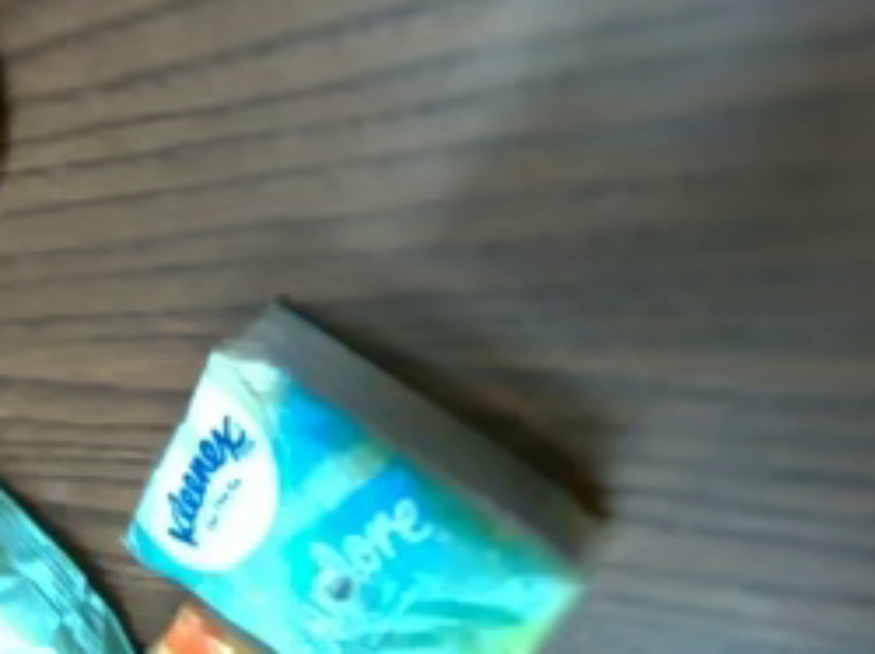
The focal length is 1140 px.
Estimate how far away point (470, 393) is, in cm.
20.8
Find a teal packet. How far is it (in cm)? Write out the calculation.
Location: (348, 522)
Edge pixels: (188, 414), (534, 651)
Size in the image = sqrt((534 - 188)^2 + (651 - 414)^2) = 419 px
Actual size ≈ 7.2 cm
Distance from the camera = focal length * actual size / size in the image = 1140 * 7.2 / 419 = 19.6 cm
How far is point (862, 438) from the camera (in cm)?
18.3
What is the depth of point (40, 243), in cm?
23.4
